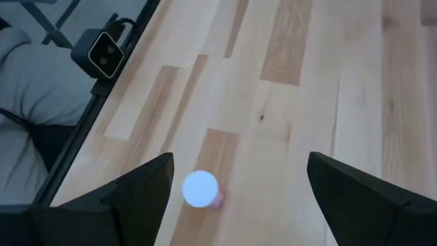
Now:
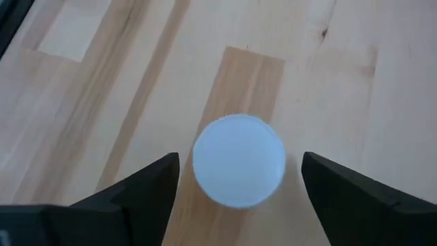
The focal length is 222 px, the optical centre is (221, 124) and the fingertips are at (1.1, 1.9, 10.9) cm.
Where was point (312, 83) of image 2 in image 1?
[254, 147]
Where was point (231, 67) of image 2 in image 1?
[210, 140]
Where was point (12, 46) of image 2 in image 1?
[90, 132]
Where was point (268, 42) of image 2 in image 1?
[230, 124]
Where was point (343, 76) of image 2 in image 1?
[272, 142]
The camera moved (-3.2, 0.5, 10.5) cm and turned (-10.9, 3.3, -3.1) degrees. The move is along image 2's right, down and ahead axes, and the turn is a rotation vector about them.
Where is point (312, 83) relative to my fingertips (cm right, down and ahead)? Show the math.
In image 1: (254, 147)
Lens distortion: small
Without the rotation = (254, 147) rotated by (10.9, -3.3, 3.1) degrees = (241, 106)
Shift in x = 241 - 312 = -71 px
Pixels from centre = 241 - 221 = 20 px
Depth = (focal length * move right - pixels from centre * move ahead) / shift = (222 * (-3.2) - 20 * 10.5) / (-71) = (-710.4 - 210) / (-71) = -920.4 / (-71) = 13.0 cm
Right of the camera = (x - centre x) * depth / focal length = (312 - 221) * 13.0 / 222 = 5.3 cm
Down from the camera = (y - centre y) * depth / focal length = (83 - 124) * 13.0 / 222 = -2.4 cm
Offset = (right, down, depth) - fingertips = (5.3, -2.4, 13.0) - (1.1, 1.9, 10.9) = (4.2, -4.3, 2.1) cm
Between the fingers? no
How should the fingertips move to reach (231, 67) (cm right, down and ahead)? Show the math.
In image 1: (210, 140)
Lens distortion: small
Without the rotation = (210, 140) rotated by (10.9, -3.3, 3.1) degrees = (197, 97)
Shift in x = 197 - 231 = -34 px
Pixels from centre = 197 - 221 = -24 px
Depth = (focal length * move right - pixels from centre * move ahead) / shift = (222 * (-3.2) - (-24) * 10.5) / (-34) = (-710.4 - (-252)) / (-34) = -458.4 / (-34) = 13.5 cm
Right of the camera = (x - centre x) * depth / focal length = (231 - 221) * 13.5 / 222 = 0.6 cm
Down from the camera = (y - centre y) * depth / focal length = (67 - 124) * 13.5 / 222 = -3.5 cm
Offset = (right, down, depth) - fingertips = (0.6, -3.5, 13.5) - (1.1, 1.9, 10.9) = (-0.5, -5.4, 2.6) cm
Between the fingers? no
